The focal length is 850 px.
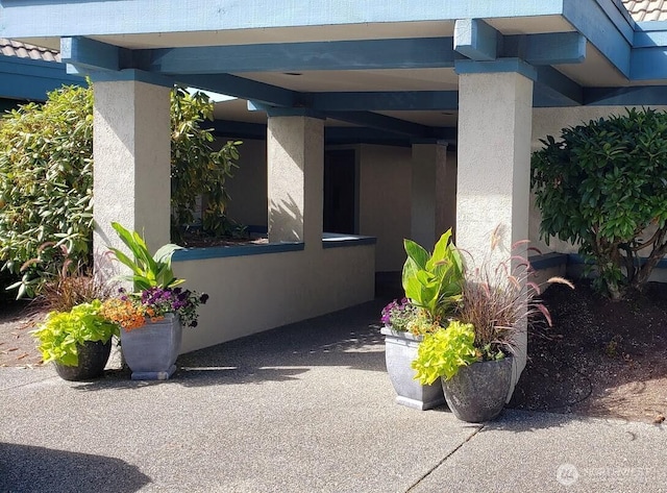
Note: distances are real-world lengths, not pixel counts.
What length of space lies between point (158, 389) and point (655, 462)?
3786 millimetres

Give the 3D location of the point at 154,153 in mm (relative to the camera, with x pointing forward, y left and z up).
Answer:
(7988, 1678, 871)

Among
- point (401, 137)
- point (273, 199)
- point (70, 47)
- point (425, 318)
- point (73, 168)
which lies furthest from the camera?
point (401, 137)

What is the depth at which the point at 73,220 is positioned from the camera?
8.50 metres

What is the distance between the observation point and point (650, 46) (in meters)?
8.11

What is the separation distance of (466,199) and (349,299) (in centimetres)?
531

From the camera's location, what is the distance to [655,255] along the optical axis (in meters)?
8.04

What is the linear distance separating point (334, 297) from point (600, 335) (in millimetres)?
4376

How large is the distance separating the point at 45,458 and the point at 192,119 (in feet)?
16.3

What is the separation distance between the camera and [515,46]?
6559 mm

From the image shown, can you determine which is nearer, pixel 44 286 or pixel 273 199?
pixel 44 286

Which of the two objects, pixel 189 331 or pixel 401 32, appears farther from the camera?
pixel 189 331

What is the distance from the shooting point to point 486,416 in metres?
5.93

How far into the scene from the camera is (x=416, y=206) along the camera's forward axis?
14.7 meters

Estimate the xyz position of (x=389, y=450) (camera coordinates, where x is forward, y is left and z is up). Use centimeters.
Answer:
(534, -35, -128)

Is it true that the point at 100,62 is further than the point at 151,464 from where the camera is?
Yes

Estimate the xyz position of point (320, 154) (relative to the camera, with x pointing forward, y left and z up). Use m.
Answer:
(10.73, 0.16, 1.16)

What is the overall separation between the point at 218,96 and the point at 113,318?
4.85 meters

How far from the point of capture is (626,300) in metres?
8.22

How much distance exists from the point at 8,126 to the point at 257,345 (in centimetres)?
381

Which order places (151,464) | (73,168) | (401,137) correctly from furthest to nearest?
1. (401,137)
2. (73,168)
3. (151,464)

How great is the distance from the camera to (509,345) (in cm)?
593

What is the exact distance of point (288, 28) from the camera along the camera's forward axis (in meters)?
6.58
